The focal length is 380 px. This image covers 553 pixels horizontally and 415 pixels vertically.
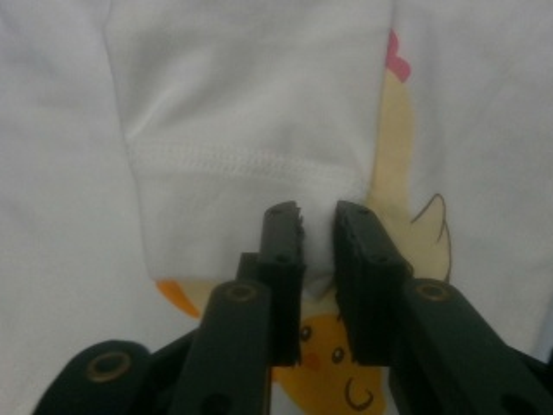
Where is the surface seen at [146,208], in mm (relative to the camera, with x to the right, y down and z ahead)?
(-34, 0, 98)

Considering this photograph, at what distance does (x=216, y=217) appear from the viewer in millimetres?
96

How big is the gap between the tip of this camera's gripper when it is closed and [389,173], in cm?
2.7

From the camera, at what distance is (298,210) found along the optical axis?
3.68 inches

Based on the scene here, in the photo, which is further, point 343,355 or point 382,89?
point 382,89

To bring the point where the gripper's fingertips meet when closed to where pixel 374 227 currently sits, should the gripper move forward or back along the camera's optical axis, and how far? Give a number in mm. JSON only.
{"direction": "back", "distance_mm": 30}

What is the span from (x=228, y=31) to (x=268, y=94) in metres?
0.024

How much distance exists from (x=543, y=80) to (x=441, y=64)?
0.099ft

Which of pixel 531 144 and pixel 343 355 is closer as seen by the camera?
pixel 343 355

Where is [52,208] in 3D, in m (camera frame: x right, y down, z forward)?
(-0.082, 0.000, 0.139)

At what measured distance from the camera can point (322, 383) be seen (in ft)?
0.280

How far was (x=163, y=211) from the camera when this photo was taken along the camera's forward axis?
9.7 centimetres

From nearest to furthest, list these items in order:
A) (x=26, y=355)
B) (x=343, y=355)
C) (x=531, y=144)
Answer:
(x=343, y=355) → (x=531, y=144) → (x=26, y=355)

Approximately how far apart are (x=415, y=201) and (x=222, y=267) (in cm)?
5.8

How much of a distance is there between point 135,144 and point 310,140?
0.047m

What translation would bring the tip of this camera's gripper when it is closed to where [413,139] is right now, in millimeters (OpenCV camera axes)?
(31, -27, 0)

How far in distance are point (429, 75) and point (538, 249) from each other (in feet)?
0.199

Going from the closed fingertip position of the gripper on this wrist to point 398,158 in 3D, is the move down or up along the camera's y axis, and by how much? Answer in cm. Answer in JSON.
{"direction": "up", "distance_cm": 2.1}

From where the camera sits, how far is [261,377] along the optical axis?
5.0 centimetres

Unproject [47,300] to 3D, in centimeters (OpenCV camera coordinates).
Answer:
(-8.0, 3.2, 13.2)

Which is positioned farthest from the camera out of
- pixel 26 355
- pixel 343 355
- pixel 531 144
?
pixel 26 355

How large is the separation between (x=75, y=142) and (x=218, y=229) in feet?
0.272

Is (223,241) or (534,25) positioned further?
(534,25)

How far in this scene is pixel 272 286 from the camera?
74 mm

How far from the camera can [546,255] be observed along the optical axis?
10.0 cm

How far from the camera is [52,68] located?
0.151m

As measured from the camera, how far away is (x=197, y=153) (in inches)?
3.79
